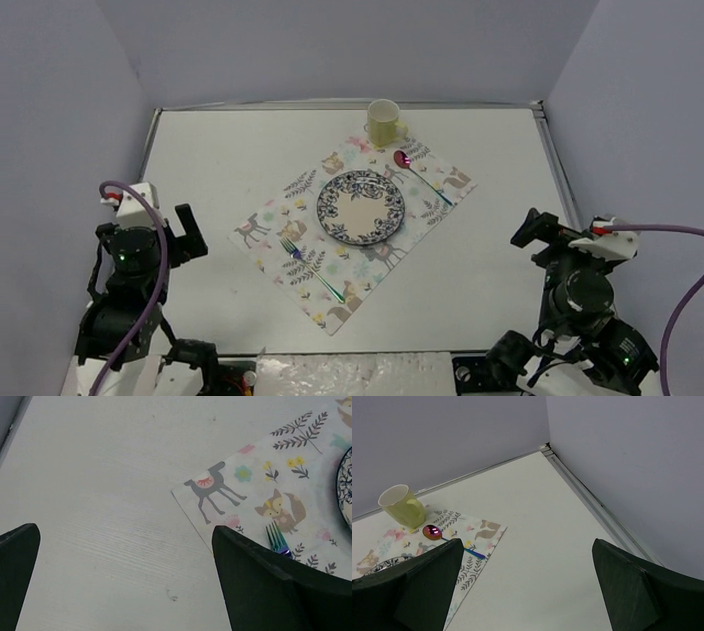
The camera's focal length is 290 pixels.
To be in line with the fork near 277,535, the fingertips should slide 19.8cm to the right.
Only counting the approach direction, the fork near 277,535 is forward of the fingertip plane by 13.2cm.
